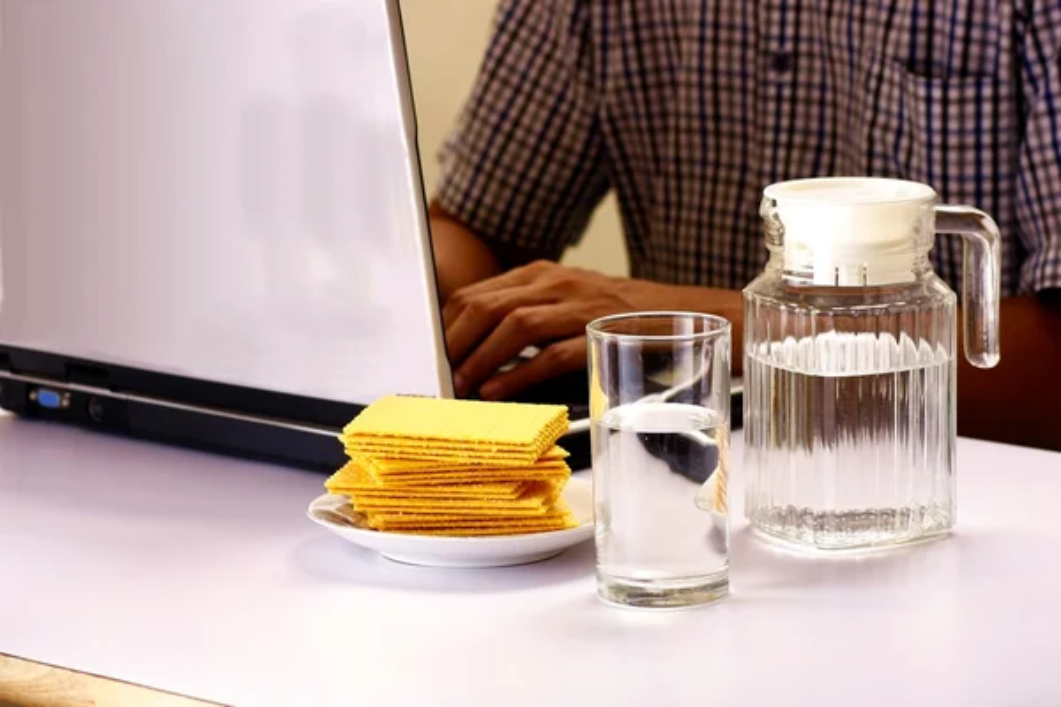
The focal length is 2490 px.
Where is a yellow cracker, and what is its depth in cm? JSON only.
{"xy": [460, 421], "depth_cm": 131.2}
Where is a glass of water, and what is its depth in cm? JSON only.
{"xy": [662, 458], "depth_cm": 123.5}
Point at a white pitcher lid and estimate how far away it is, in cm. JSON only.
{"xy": [854, 227], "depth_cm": 127.1}
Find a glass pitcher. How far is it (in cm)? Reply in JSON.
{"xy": [858, 363], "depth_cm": 130.4}
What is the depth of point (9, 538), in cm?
139.6
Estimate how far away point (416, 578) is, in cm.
130.3
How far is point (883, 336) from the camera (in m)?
1.30
